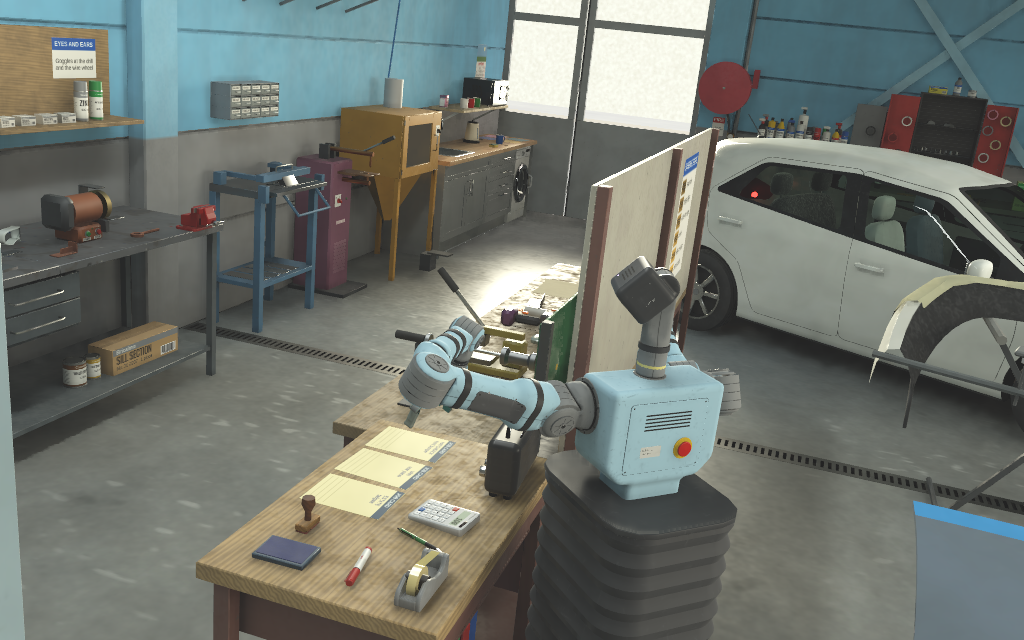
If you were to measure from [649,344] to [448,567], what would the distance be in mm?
649

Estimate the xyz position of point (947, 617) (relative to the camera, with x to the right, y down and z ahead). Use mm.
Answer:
(968, 661, 2069)

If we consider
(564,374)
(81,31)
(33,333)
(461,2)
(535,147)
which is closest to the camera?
(564,374)

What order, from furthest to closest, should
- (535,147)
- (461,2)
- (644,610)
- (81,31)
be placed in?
(535,147) > (461,2) > (81,31) > (644,610)

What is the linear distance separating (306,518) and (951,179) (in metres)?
5.487

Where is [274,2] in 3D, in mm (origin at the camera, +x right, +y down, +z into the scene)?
(-1642, -2195, 6433)

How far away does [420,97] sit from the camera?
29.622 ft

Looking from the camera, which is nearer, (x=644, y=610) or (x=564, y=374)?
(x=644, y=610)

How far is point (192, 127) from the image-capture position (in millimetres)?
5846

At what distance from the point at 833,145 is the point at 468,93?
4.315m

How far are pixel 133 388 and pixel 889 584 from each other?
12.938 feet

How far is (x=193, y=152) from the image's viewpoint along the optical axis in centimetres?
590.2

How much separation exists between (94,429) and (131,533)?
1.054 metres

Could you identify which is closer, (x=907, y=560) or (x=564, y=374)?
(x=564, y=374)

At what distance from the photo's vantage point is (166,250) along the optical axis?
5.641 m

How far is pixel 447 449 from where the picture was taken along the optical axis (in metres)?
2.567

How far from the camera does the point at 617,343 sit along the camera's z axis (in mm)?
3126

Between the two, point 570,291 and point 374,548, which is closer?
point 374,548

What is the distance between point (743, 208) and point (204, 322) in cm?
391.3

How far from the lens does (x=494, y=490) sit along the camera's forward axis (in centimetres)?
231.2

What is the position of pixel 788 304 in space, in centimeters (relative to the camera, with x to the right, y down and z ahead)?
(197.7, -11.1, 665.5)

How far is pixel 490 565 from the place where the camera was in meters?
2.067

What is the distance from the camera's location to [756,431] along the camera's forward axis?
5442 mm
